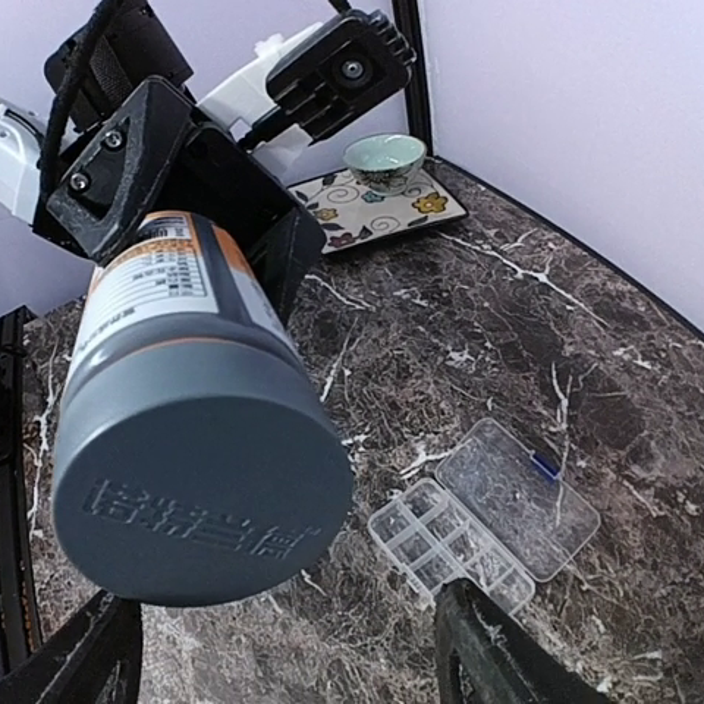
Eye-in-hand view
1. Say the depth of the lid located at (497, 477).
A. 379 millimetres
B. 60 millimetres
C. 111 millimetres
D. 205 millimetres
A.
2. Relative to my gripper, is the lid located at (497, 477) on the left or the right?
A. right
B. left
A.
